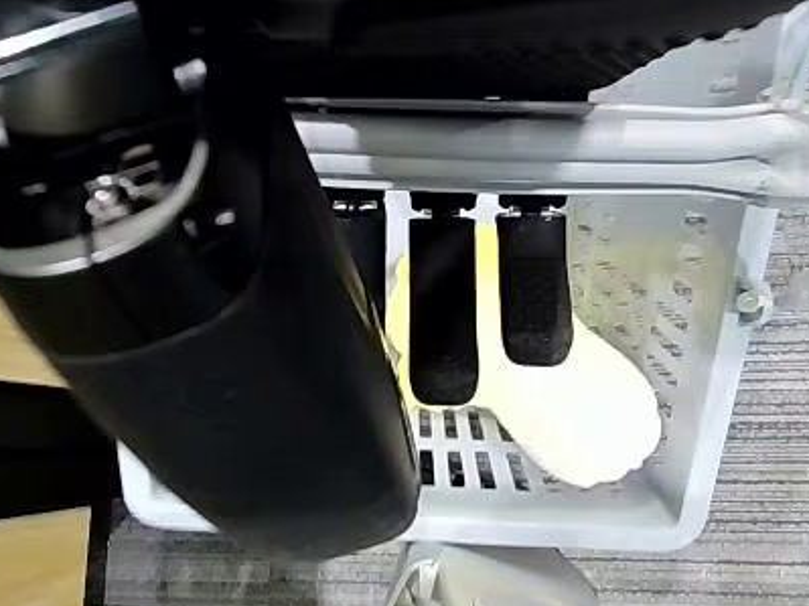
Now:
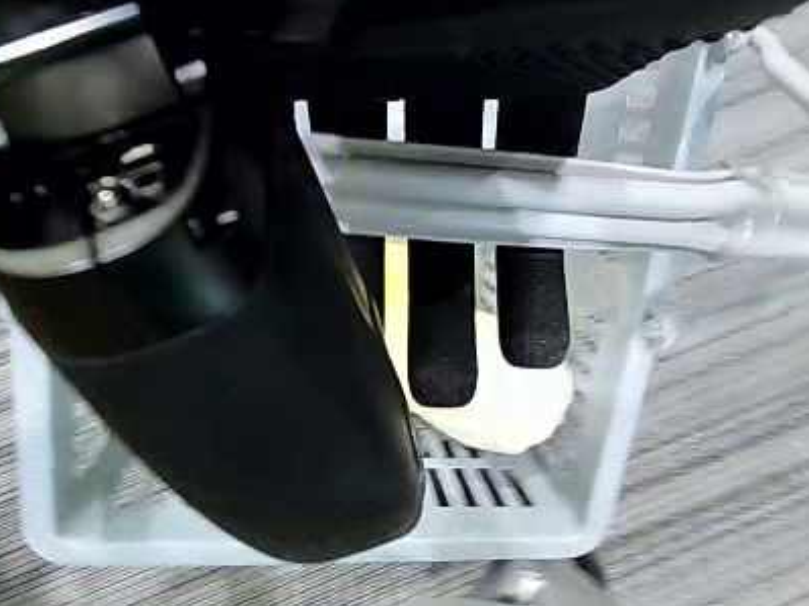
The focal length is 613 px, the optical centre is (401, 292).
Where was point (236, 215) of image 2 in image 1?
on the gripper
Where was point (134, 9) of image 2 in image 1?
on the gripper
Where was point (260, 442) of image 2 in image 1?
on the gripper
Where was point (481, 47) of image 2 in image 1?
on the gripper
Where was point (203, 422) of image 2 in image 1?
on the gripper
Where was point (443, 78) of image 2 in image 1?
on the gripper
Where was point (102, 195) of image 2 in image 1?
on the gripper
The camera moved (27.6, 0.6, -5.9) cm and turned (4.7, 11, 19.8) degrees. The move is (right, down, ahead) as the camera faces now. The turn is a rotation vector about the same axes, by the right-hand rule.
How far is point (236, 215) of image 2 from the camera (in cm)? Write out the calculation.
In image 1: it moves with the camera, so can't triangulate
Depth by eye ≈ 5.3 cm
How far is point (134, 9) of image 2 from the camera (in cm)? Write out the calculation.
In image 1: it moves with the camera, so can't triangulate
Depth by eye ≈ 5.0 cm
